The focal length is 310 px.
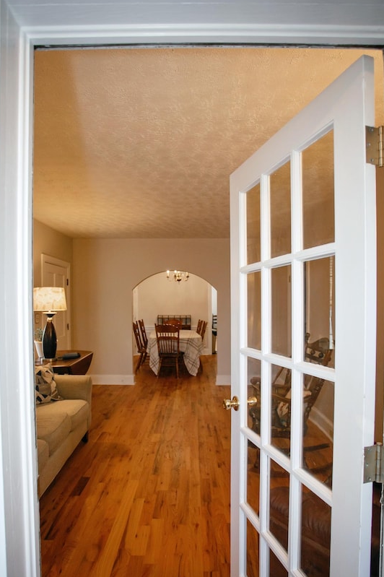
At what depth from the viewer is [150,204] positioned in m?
3.64

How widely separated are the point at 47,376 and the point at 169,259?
324 cm

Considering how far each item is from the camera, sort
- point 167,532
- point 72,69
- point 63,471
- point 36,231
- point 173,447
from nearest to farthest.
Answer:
point 72,69 → point 167,532 → point 63,471 → point 173,447 → point 36,231

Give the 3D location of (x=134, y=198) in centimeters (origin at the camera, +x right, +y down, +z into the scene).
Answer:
(-62, -97, 343)

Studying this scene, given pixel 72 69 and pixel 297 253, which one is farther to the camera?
pixel 72 69

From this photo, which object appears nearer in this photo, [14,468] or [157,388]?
[14,468]

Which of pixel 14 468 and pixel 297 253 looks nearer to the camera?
pixel 14 468

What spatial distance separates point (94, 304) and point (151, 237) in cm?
159

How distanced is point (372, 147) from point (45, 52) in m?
1.39

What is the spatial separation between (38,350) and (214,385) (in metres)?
3.18

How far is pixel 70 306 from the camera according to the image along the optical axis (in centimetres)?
557

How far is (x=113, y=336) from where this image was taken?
5643 millimetres

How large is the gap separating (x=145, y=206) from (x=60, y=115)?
74.3 inches

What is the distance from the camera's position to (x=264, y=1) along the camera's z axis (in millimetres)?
748

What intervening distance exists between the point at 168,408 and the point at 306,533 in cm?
361

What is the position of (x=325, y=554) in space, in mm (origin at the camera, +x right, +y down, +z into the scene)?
(396, 792, 886)

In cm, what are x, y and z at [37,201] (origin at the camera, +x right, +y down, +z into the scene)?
(-169, -95, 347)

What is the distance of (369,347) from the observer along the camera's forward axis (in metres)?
0.75

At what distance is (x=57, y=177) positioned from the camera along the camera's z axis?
2.83 m

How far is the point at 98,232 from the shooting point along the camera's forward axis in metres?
5.19

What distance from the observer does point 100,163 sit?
2552mm

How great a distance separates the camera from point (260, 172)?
1.21 metres

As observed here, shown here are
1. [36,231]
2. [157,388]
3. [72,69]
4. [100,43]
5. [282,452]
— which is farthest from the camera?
[157,388]
